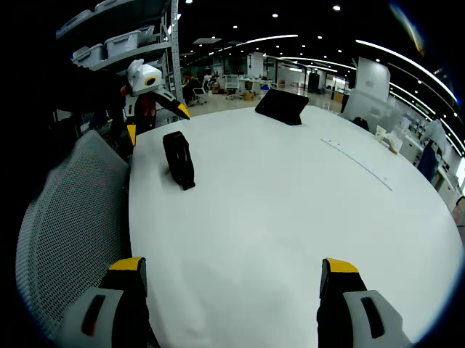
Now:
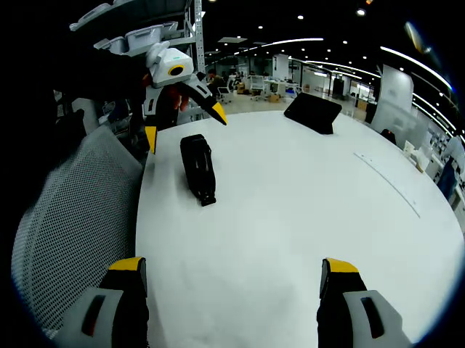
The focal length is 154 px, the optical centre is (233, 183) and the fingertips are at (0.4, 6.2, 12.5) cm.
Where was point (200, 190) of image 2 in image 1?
[182, 177]
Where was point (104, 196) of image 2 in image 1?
[97, 192]
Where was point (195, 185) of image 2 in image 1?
[177, 173]
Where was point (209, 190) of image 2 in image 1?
[189, 177]
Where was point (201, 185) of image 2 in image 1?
[182, 174]
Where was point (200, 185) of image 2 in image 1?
[181, 173]
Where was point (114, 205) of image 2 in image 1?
[107, 200]
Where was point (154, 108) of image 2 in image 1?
[133, 111]
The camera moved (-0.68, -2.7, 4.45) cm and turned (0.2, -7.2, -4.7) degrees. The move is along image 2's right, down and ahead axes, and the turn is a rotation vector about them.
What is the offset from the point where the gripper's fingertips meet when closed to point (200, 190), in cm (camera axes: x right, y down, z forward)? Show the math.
Match in image 1: (182, 177)
Lens distortion: small
Without the rotation = (182, 177) rotated by (-0.2, 7.2, 4.7) degrees = (203, 174)
Disparity in y = 174 − 190 = -16 px
Pixels from centre = 174 − 183 = -9 px
Depth = (focal length × move down − pixels from centre × move ahead) / disparity = (154 × (-2.7) − (-9) × 4.45) / (-16) = (-415.8 − (-40.05)) / (-16) = -375.75 / (-16) = 23.5 cm
Right of the camera = (x − centre x) × depth / focal length = (200 − 233) × 23.5 / 154 = -5.0 cm
Down from the camera = (y − centre y) × depth / focal length = (190 − 183) × 23.5 / 154 = 1.1 cm
Offset = (right, down, depth) − fingertips = (-5.0, 1.1, 23.5) − (0.4, 6.2, 12.5) = (-5.4, -5.1, 11.0) cm
Between the fingers? no
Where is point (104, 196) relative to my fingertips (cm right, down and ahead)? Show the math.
Match in image 1: (97, 192)
Lens distortion: too large to triangulate
Depth ≈ 20.1 cm
Right of the camera ≈ -22.9 cm
Down from the camera ≈ 2.2 cm
Offset = (right, down, depth) − fingertips = (-22.9, 2.2, 20.1) − (0.4, 6.2, 12.5) = (-23.3, -4.0, 7.6) cm
Between the fingers? no
